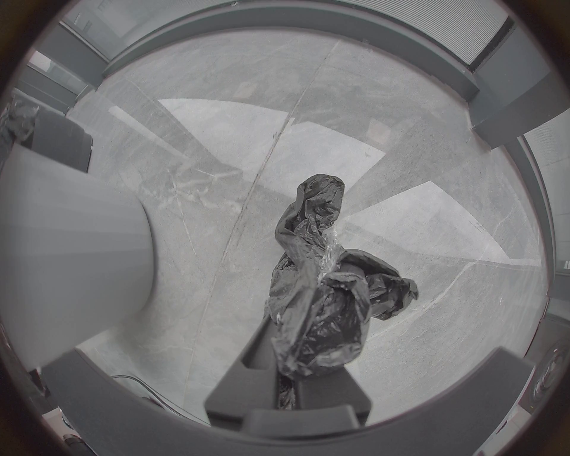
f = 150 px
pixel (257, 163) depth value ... 7.1 inches
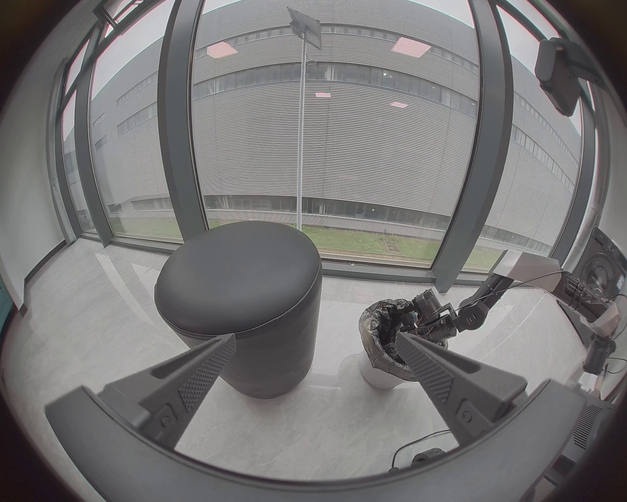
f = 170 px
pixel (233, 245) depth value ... 10.8 inches
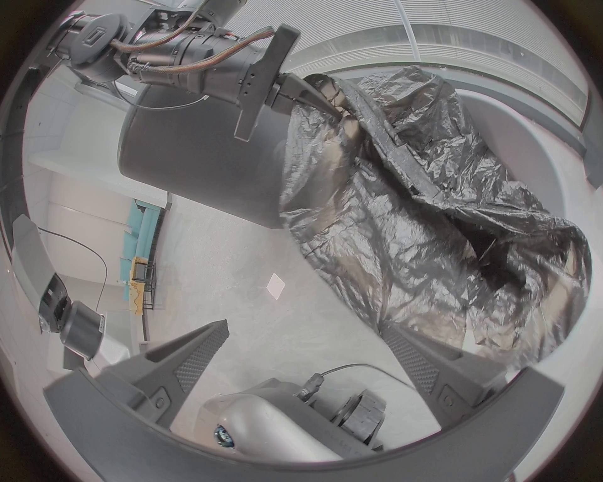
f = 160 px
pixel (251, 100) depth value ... 4.0 inches
